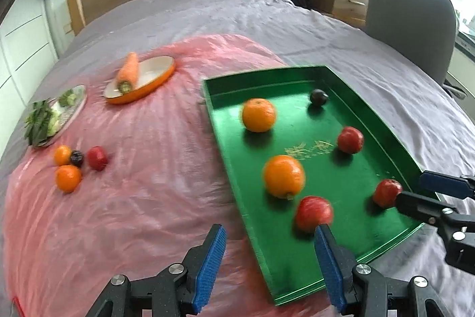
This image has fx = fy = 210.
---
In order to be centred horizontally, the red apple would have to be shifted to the left.
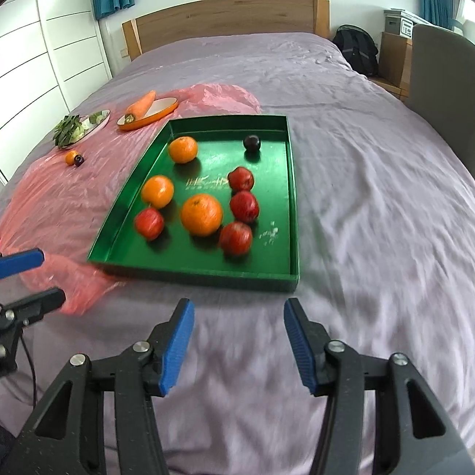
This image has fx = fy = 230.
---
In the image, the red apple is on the left.
